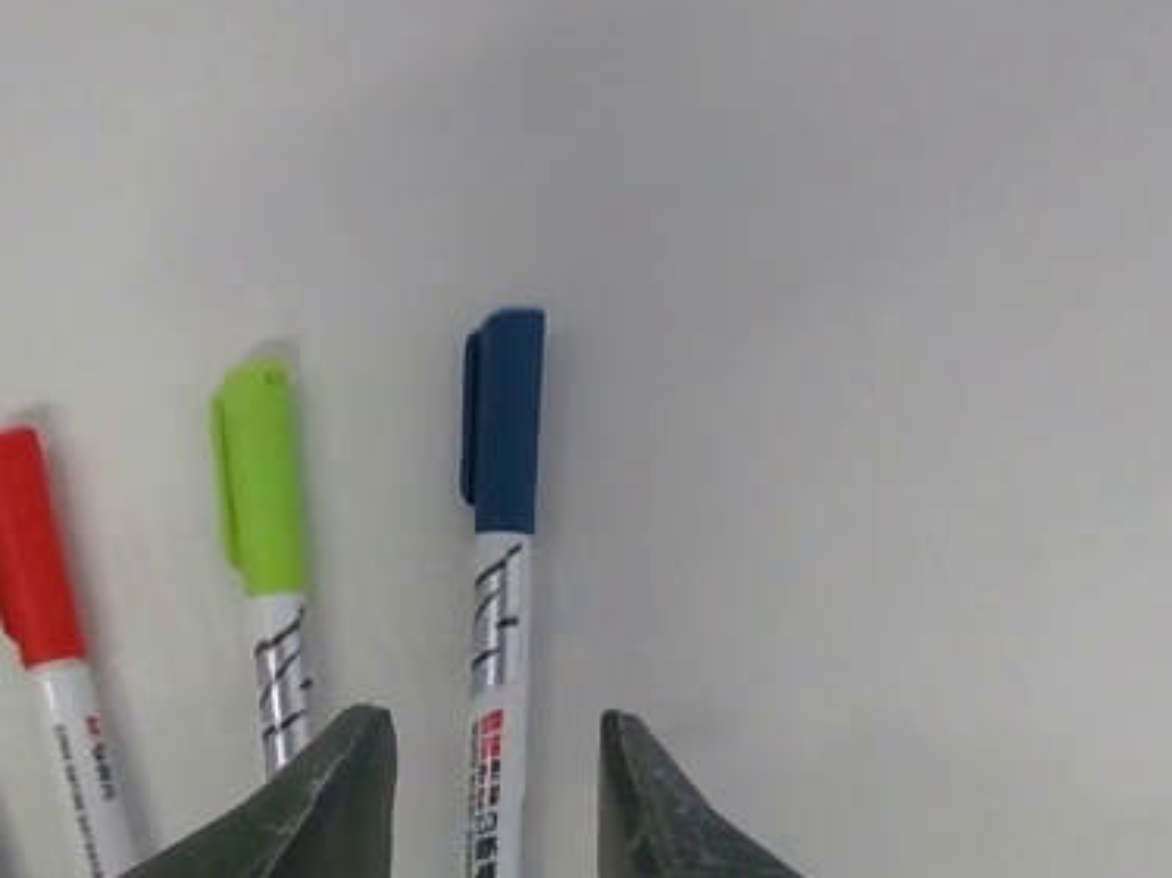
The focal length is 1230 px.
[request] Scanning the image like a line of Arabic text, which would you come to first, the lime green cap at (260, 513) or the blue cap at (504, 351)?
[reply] the blue cap
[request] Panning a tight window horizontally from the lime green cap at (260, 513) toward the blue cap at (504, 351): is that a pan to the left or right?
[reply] right
